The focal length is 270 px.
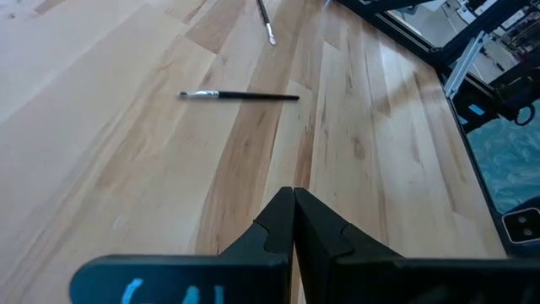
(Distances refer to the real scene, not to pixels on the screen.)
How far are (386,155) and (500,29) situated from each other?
47.9 centimetres

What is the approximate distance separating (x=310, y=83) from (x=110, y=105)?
239 millimetres

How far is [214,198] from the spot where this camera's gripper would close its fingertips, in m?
0.115

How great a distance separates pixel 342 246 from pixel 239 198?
165mm

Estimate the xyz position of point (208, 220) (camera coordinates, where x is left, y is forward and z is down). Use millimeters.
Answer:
(46, 199, 49)

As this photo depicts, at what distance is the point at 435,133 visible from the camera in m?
0.467

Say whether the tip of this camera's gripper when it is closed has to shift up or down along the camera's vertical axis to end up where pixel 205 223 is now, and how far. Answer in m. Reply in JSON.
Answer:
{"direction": "down", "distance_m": 0.031}

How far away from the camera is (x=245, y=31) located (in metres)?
0.351

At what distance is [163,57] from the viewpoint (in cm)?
25.9

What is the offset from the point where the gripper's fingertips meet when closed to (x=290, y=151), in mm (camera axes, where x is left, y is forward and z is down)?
(-8, 166, -22)

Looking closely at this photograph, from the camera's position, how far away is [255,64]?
32.3cm

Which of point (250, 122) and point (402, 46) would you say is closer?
point (250, 122)

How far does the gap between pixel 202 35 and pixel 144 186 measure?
19.3cm

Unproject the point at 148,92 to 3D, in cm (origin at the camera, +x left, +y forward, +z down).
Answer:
(10.5, 23.1, -5.2)

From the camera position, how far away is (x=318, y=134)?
311 millimetres

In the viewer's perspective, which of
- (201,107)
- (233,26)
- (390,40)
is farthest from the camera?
(390,40)

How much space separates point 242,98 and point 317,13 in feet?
1.013

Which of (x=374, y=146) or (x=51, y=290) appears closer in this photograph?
(x=51, y=290)

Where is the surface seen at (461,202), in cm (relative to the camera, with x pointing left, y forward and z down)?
(-27.2, 38.7, 6.9)

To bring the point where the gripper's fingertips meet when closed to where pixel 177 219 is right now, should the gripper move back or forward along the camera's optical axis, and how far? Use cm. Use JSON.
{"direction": "forward", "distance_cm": 7.9}

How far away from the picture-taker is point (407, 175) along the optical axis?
1.171ft

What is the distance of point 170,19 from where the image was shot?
293mm

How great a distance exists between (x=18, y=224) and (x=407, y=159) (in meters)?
0.399

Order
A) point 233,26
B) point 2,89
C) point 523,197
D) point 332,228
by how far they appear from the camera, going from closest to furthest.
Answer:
point 332,228 < point 2,89 < point 233,26 < point 523,197

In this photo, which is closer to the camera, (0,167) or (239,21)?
(0,167)

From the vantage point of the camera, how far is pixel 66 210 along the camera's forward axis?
0.525ft

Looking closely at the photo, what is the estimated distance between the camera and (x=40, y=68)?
196 millimetres
